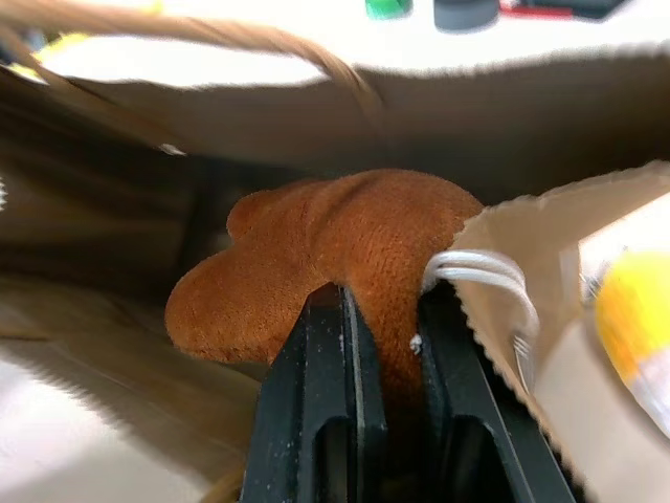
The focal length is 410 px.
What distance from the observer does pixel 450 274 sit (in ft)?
0.23

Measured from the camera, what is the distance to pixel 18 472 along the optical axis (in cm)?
19.6

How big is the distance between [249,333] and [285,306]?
1.4 cm

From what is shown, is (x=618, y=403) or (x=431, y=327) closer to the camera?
(x=431, y=327)

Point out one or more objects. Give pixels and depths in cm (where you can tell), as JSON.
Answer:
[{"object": "yellow-and-white plush toy", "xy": [634, 320]}, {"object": "brown plush toy", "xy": [335, 246], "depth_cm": 8.8}]

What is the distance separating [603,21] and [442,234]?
44.6 centimetres

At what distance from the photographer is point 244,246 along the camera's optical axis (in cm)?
12.8

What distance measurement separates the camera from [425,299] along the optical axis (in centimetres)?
7.1

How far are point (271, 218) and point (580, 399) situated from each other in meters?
0.14

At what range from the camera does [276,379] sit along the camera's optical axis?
6.4 centimetres

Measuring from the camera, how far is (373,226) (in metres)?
0.08

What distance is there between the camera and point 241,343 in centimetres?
11.1

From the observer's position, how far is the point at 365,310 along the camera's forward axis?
0.237 feet

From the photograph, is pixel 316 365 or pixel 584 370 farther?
pixel 584 370

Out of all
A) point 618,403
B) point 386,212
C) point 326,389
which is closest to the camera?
point 326,389

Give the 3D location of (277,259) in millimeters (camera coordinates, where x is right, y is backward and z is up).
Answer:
(-15, -110, -1)

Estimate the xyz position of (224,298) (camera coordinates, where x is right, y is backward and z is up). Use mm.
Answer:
(-32, -121, -13)
